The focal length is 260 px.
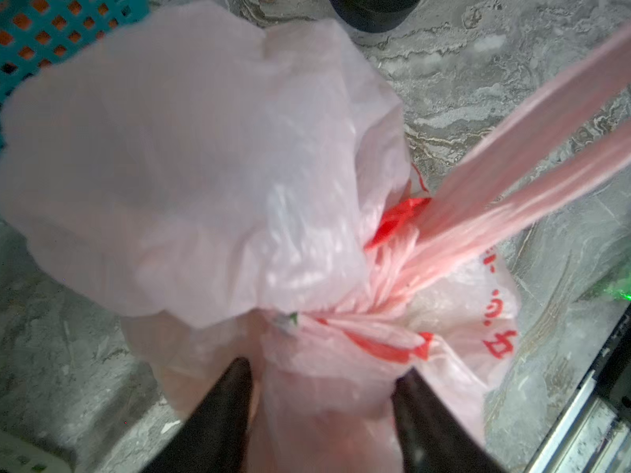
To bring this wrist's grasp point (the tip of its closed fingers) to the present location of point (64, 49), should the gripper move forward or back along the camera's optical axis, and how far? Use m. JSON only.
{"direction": "forward", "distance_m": 0.049}

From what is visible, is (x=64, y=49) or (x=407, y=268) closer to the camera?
(x=407, y=268)

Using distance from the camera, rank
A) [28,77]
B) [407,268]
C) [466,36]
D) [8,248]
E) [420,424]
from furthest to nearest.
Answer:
1. [466,36]
2. [8,248]
3. [28,77]
4. [407,268]
5. [420,424]

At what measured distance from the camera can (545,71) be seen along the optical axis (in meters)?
0.23

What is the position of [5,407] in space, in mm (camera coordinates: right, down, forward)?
(-204, 105, 186)

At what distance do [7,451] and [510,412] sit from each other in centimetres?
34.9

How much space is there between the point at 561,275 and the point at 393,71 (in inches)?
8.72

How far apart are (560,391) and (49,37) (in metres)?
0.42

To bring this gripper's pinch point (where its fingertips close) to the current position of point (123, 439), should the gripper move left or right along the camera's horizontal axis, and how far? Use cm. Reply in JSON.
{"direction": "left", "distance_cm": 13.3}

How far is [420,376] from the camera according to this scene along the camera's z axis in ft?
0.25

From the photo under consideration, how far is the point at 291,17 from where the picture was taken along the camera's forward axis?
8.00 inches

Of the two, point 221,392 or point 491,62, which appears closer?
point 221,392

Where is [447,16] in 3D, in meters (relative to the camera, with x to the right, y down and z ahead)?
(0.116, -0.179, 0.217)

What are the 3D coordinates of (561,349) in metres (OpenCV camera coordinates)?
(0.214, 0.091, 0.229)

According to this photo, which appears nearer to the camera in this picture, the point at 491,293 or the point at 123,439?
the point at 491,293

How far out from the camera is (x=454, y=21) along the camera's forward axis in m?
0.22

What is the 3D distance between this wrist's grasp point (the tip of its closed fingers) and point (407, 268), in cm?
4.7

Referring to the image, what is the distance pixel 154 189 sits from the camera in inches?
2.81

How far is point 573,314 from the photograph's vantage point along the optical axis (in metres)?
0.23

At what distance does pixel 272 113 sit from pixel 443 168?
0.627 feet

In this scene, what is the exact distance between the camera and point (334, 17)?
0.679 feet

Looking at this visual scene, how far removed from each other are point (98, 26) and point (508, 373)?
0.37 meters

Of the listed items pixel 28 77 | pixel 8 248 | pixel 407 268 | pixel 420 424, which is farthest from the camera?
pixel 8 248

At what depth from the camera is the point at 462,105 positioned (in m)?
0.22

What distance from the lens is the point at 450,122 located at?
0.716 ft

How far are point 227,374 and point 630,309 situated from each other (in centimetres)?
34.6

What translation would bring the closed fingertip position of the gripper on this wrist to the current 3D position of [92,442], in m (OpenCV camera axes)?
(-0.152, 0.085, 0.094)
